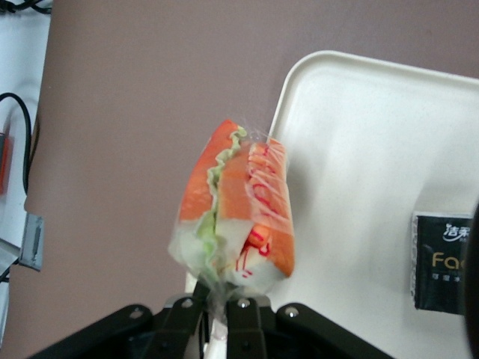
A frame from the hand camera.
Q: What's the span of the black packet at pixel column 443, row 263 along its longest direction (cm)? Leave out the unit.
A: 7.1
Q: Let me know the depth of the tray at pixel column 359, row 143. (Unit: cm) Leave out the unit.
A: 24.4
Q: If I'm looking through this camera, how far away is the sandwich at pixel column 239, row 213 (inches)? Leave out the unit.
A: 5.1
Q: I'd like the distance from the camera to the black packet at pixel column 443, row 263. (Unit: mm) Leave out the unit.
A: 204
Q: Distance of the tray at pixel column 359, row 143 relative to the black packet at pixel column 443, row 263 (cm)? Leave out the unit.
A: 10.9
